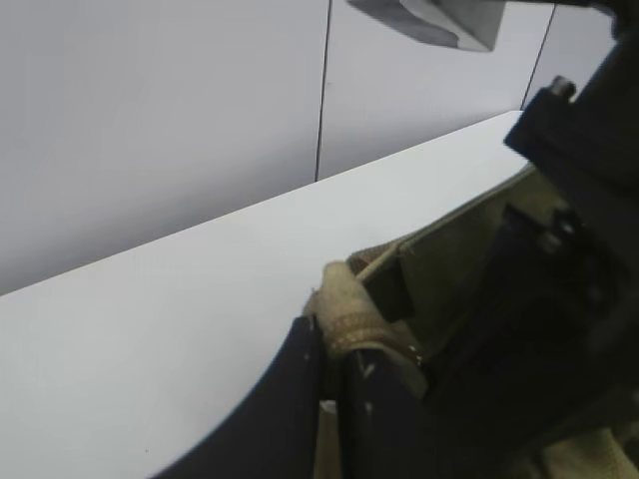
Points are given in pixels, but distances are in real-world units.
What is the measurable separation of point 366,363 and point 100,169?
401 millimetres

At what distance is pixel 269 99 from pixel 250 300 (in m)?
0.222

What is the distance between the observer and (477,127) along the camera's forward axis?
0.736 meters

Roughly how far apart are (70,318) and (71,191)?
4.53 inches

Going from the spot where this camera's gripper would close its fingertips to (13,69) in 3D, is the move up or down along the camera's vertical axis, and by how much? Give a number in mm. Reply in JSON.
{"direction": "up", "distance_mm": 140}

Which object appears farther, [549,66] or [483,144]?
[549,66]

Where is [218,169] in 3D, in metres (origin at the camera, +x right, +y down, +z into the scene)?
(-0.107, -0.057, 0.517)

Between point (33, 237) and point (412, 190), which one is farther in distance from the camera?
point (412, 190)

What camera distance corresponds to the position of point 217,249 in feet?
1.487

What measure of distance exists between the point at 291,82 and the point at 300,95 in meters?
0.021

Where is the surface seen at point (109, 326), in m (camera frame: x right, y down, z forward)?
(-0.158, 0.078, 0.371)

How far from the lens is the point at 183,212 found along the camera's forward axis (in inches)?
20.30

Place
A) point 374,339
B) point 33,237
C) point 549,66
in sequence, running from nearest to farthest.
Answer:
point 374,339 < point 33,237 < point 549,66

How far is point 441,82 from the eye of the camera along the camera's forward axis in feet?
2.269

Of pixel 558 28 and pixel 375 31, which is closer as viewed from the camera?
pixel 375 31

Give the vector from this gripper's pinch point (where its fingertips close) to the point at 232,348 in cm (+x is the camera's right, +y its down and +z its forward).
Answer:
(-6.7, 6.1, 24.2)

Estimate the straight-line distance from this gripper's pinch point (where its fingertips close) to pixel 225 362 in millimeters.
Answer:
251

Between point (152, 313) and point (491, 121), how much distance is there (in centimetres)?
58.9

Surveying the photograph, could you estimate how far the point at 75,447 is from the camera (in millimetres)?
295

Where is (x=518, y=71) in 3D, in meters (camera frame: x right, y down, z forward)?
(0.321, -0.245, 0.797)

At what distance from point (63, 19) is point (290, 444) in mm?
379

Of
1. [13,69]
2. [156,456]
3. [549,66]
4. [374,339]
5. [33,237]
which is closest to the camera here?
[374,339]

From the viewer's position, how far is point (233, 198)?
551 millimetres

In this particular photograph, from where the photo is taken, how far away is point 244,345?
0.366 metres

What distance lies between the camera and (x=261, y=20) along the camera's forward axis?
0.459 meters

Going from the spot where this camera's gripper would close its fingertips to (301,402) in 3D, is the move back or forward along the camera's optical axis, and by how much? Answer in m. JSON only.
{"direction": "back", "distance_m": 0.040}

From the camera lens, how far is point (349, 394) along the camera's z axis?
85 mm
